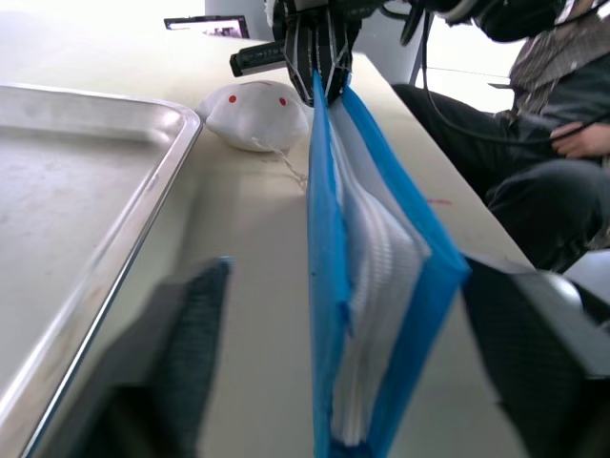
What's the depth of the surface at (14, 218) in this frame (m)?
0.200 meters
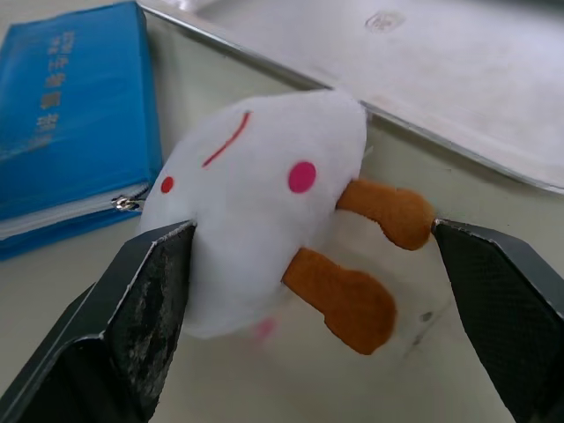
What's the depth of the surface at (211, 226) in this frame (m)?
0.091 meters
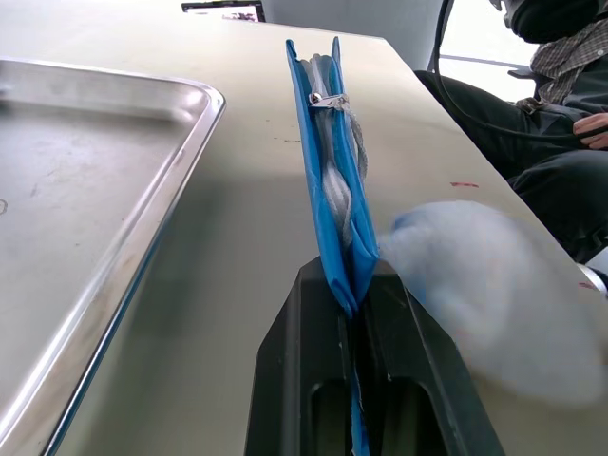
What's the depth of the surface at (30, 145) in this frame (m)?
0.237 meters
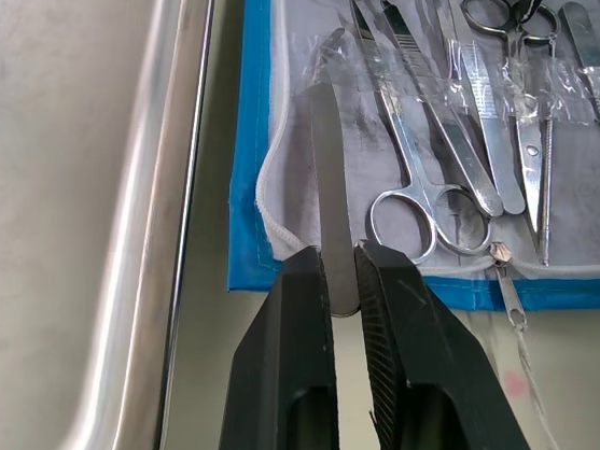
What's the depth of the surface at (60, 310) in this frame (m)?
0.140 meters
